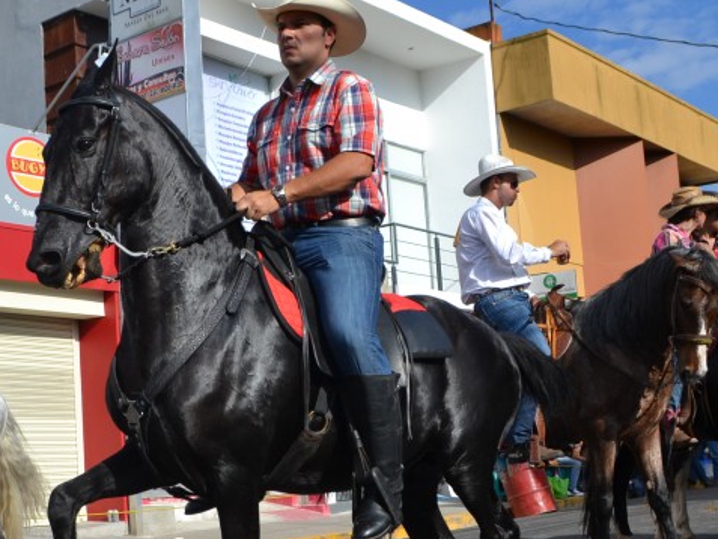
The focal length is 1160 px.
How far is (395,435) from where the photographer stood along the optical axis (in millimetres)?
4659

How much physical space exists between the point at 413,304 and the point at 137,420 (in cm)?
166

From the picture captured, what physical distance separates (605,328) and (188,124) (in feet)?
30.5

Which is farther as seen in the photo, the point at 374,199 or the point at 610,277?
the point at 610,277

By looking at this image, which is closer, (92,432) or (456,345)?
(456,345)

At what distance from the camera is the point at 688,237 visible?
32.2ft

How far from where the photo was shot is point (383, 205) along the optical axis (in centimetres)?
533

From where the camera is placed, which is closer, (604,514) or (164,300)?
(164,300)

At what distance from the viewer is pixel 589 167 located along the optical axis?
3147 cm

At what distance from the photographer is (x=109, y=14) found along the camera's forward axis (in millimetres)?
18818

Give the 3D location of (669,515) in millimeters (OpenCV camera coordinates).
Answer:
(2083, 1670, 8053)

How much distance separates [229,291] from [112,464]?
84cm

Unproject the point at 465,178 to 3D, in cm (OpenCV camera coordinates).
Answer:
(242, -208, 2723)

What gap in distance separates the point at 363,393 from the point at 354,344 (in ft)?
0.66

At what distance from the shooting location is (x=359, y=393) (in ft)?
15.1

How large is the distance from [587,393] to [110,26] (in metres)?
12.7

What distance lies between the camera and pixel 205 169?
4.70 metres

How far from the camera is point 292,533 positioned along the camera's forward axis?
14844 millimetres

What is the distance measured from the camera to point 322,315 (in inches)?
186

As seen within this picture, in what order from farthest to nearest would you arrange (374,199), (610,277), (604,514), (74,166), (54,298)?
(610,277) → (54,298) → (604,514) → (374,199) → (74,166)

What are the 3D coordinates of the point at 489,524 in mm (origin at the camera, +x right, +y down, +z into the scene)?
(612, 1204, 5508)

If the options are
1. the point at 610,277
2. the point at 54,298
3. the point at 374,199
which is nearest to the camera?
the point at 374,199

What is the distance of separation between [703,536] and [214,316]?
315 inches
